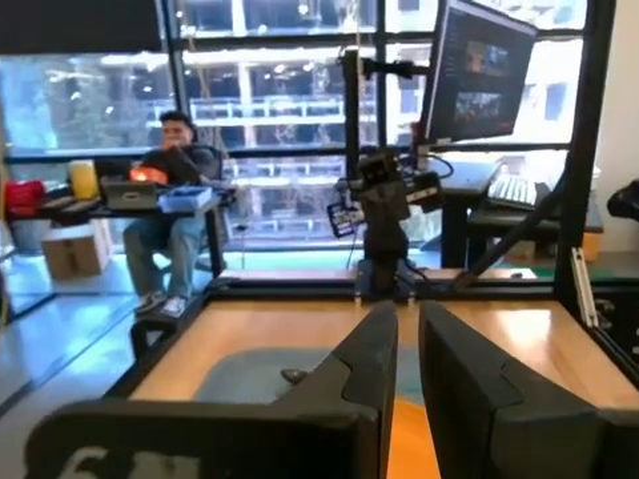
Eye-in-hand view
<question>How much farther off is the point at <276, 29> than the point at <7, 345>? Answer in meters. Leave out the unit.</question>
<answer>0.64</answer>
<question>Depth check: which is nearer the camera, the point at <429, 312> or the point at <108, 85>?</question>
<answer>point at <429, 312></answer>
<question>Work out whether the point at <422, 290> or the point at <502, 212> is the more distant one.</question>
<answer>point at <502, 212></answer>
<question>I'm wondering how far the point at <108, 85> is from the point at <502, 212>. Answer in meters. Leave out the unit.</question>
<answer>3.12</answer>
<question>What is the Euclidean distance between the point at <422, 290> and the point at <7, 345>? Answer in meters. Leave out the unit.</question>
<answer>2.48</answer>
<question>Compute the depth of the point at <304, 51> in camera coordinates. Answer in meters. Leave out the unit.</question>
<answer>3.13</answer>
